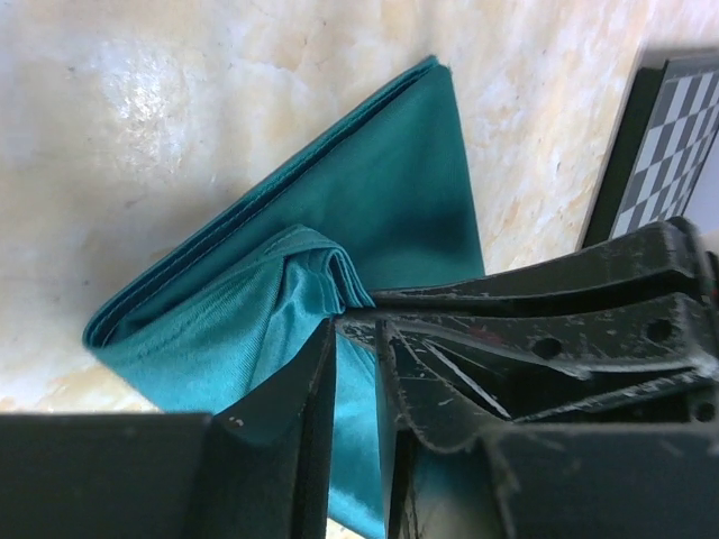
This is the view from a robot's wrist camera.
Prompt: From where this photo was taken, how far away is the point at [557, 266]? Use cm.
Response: approx. 17.4 centimetres

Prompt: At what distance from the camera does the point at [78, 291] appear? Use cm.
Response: approx. 13.2 centimetres

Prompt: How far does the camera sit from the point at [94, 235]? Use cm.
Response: approx. 13.0 centimetres

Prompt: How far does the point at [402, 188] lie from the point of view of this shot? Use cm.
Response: approx. 20.5 centimetres

